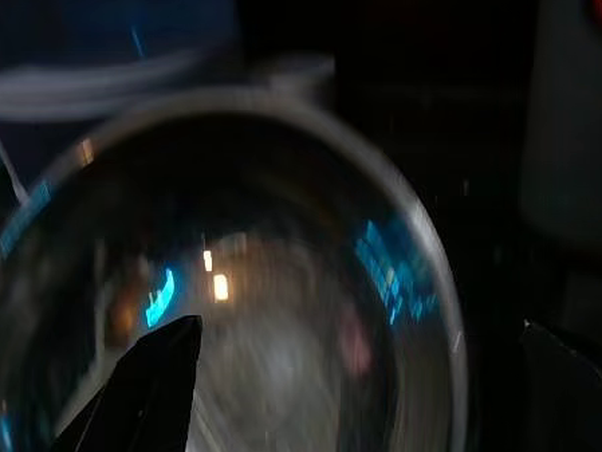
What depth would a depth sensor at the camera report for the point at 193,154 (millimetres)? Maybe 182mm.
What depth would a depth sensor at the camera report for the point at 180,191 (millimetres)? Maybe 194mm.
What depth would a depth sensor at the camera report for the point at 339,140 (millimetres)? Maybe 154mm.
What depth would a depth sensor at the camera report for the point at 559,184 (millimetres)? Maybe 367mm.
What depth would a depth sensor at the camera report for the point at 341,217 (millimetres)? Maybe 172mm.
What depth would a depth sensor at the camera report for the point at 18,262 (millimetres)? Maybe 195mm.
From the camera, how far is the point at 42,102 (millimetres)? Looks like 427mm.
